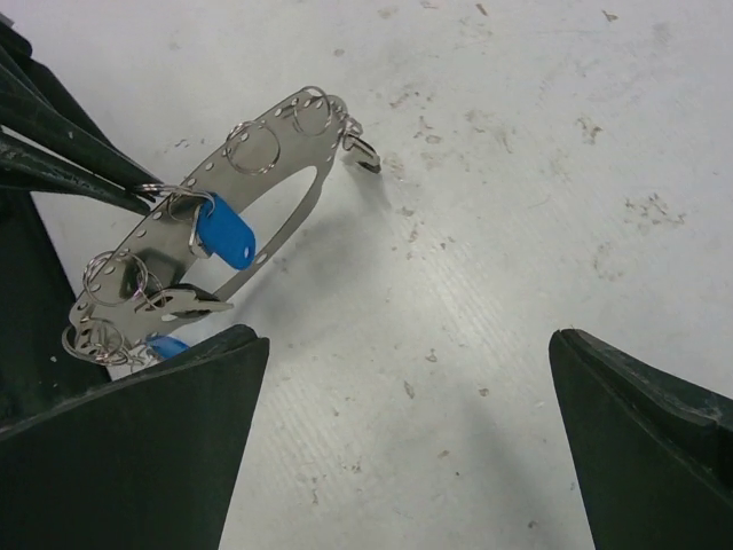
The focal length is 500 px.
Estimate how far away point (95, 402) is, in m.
0.085
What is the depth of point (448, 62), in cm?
35.5
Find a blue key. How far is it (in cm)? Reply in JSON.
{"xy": [228, 240], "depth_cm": 21.6}
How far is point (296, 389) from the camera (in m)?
0.304
